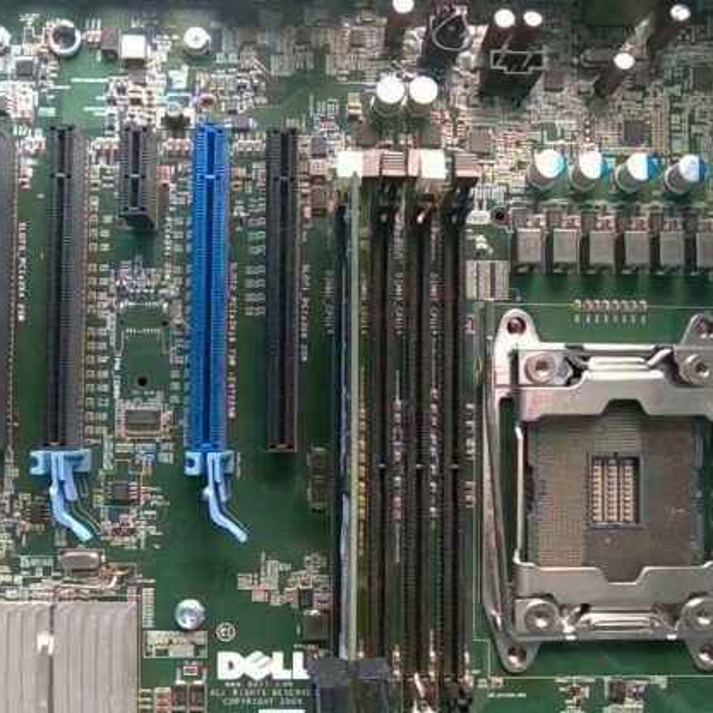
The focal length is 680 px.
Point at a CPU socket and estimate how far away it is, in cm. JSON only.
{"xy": [623, 532], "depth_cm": 19.2}
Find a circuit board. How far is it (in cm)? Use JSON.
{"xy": [43, 513], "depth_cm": 19.0}
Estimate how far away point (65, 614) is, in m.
0.183
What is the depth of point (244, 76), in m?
0.196
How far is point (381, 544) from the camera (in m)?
0.191
